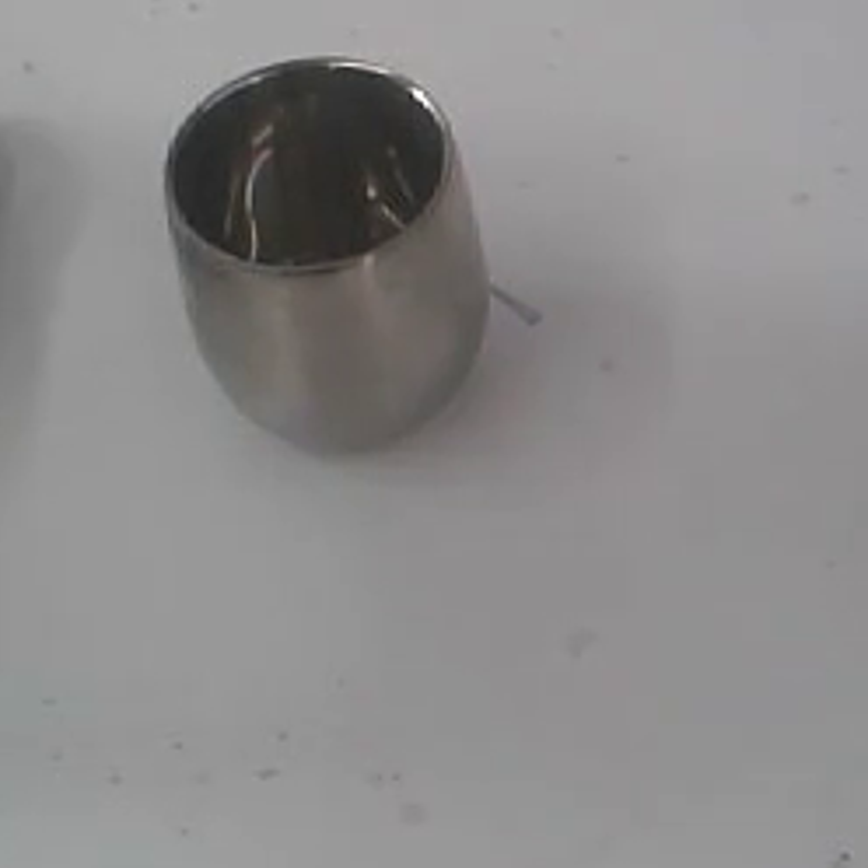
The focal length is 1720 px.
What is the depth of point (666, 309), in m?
0.467
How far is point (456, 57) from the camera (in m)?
0.529
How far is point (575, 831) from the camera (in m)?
0.387
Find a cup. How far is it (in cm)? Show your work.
Position in the image: (320, 204)
Endpoints: (285, 63), (373, 445)
Apparent size = √((373 - 285)² + (445 - 63)²) = 392 px
Actual size ≈ 9.4 cm
Distance = focal length × actual size / apparent size = 1720 × 9.4 / 392 = 41.2 cm
